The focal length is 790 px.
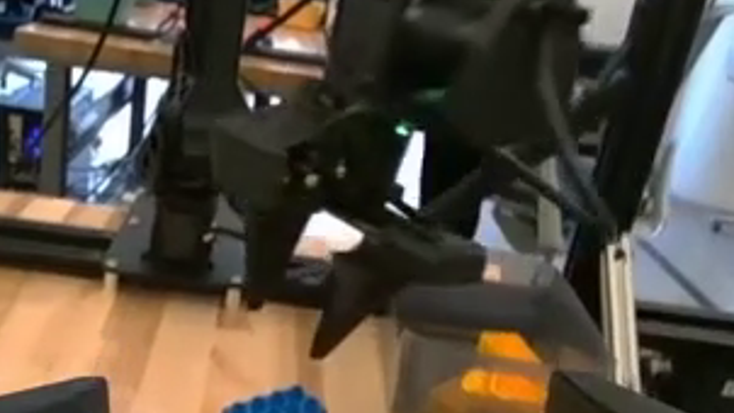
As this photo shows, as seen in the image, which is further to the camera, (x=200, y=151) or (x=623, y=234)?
(x=623, y=234)

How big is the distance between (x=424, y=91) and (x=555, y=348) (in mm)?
305

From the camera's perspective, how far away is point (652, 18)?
0.665 m

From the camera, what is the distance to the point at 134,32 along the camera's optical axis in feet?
6.383

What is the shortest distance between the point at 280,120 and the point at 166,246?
0.317 metres

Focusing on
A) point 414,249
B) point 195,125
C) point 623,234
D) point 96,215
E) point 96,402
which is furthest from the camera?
point 96,215

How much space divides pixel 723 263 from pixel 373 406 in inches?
138.76

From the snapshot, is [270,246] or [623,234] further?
[623,234]

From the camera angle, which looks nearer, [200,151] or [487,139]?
[487,139]

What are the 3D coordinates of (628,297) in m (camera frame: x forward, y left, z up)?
(0.690, -0.215, -0.078)

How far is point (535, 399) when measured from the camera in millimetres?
525

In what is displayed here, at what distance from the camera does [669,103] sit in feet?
2.240

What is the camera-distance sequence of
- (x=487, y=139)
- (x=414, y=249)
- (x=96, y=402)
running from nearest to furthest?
(x=96, y=402) → (x=487, y=139) → (x=414, y=249)

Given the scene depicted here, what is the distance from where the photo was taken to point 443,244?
0.397 metres

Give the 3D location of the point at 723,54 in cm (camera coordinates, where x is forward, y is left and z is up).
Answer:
(430.8, -176.3, 75.0)

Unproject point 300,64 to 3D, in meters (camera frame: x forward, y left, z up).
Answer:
(1.996, 0.174, 0.352)

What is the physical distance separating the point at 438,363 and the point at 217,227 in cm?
29.1

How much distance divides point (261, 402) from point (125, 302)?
19.3 cm

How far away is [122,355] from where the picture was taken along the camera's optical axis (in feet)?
1.853

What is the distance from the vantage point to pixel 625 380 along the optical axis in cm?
65.6

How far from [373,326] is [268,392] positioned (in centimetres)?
15.7

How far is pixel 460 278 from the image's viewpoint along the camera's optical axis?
1.330ft

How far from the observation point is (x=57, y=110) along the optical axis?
1896mm
